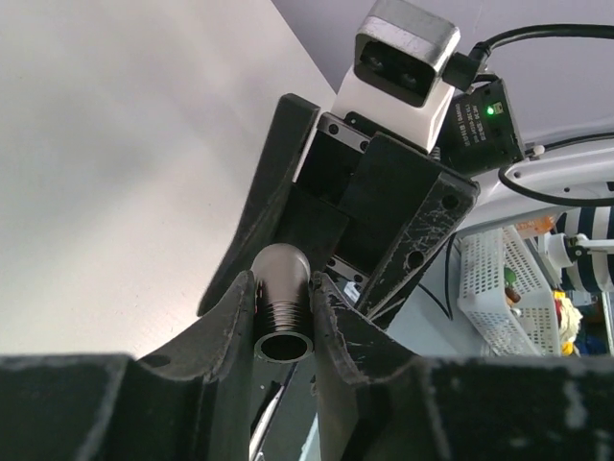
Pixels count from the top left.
Prompt: What's the distance from my viewpoint to pixel (267, 373)?
Response: 46.4cm

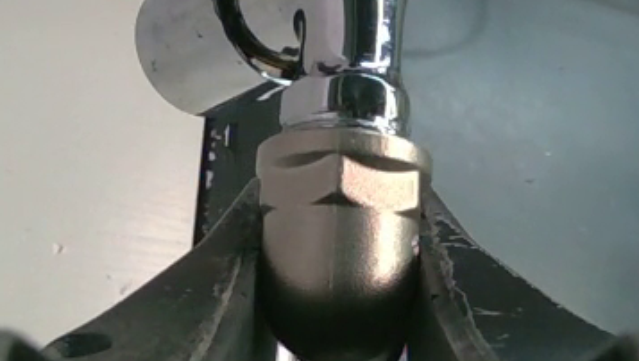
Prompt: What's the distance from my viewpoint to pixel (349, 345)?
Response: 10.6cm

